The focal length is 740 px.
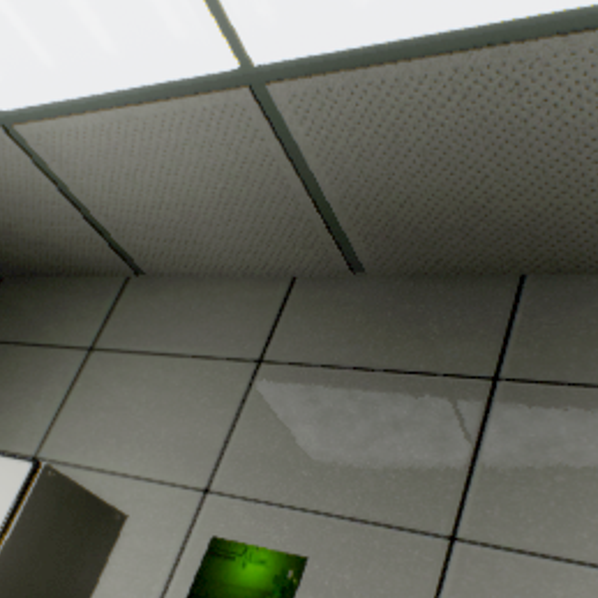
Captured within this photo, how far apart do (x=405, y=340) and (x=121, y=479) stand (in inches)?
41.8

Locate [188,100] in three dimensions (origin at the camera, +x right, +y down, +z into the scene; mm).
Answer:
(-307, -529, 2168)

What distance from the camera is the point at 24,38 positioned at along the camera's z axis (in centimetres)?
219

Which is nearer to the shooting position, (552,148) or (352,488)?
(552,148)

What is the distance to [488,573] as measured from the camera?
1741 millimetres

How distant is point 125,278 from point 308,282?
894 millimetres

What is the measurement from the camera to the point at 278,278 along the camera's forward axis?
108 inches

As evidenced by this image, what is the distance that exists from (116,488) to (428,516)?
110 centimetres

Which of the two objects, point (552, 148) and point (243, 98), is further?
point (243, 98)

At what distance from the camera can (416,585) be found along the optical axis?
1797mm

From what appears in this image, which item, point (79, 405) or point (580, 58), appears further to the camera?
point (79, 405)

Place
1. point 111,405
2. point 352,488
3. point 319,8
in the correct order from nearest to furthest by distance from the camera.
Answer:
point 319,8, point 352,488, point 111,405

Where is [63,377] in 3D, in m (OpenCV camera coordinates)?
(-0.93, 0.33, 2.91)

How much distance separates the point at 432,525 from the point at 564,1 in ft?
4.03

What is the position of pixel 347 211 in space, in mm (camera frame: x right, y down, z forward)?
(148, -248, 2316)

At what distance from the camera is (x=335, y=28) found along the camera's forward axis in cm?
181

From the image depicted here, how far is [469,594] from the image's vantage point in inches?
68.0

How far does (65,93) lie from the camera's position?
7.62 feet

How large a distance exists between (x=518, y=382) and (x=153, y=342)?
139cm

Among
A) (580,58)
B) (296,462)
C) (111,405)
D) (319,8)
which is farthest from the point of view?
(111,405)

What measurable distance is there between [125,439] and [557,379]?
145cm

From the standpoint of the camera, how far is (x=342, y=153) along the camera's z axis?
2.12m

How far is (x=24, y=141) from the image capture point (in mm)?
2623
